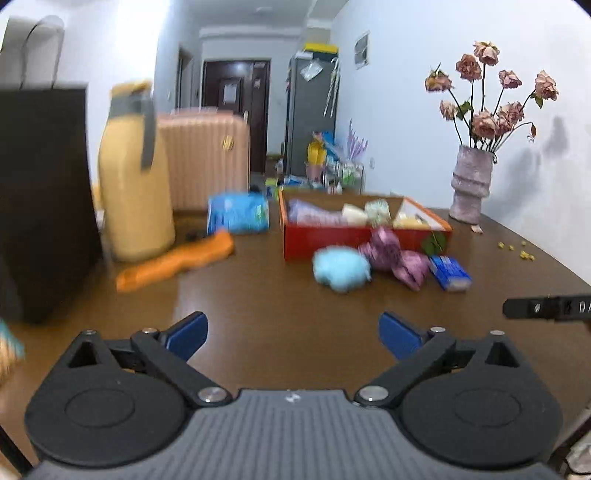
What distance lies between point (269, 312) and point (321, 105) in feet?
10.024

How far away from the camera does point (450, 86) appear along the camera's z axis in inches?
19.90

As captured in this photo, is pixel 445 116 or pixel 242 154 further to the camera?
pixel 445 116

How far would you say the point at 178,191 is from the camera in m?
0.611

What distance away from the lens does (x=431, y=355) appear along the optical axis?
0.247 ft

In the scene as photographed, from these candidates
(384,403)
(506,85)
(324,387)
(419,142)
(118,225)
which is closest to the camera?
(384,403)

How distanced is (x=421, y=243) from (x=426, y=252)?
2.4 centimetres

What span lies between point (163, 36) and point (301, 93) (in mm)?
1720

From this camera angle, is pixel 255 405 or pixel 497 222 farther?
pixel 497 222

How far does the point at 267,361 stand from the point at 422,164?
1431 mm

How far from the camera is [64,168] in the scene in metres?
0.311

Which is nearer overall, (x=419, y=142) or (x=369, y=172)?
(x=419, y=142)

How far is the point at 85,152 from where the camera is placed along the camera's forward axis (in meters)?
0.362

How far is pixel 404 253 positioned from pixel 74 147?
57.8 centimetres

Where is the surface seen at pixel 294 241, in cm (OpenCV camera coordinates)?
(-0.1, -0.9, 44.8)

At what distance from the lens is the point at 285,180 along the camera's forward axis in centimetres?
313.3

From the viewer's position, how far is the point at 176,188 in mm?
606

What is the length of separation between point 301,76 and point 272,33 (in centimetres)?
178.5

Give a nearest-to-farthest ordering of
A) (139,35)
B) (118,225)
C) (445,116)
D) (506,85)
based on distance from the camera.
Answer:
(118,225)
(506,85)
(445,116)
(139,35)

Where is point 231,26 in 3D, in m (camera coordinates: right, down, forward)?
(-1.019, -3.545, 3.298)

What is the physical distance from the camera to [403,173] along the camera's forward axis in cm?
156.7

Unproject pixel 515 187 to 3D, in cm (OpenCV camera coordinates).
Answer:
(76.4, -20.6, 71.0)

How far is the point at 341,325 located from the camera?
1.072 feet
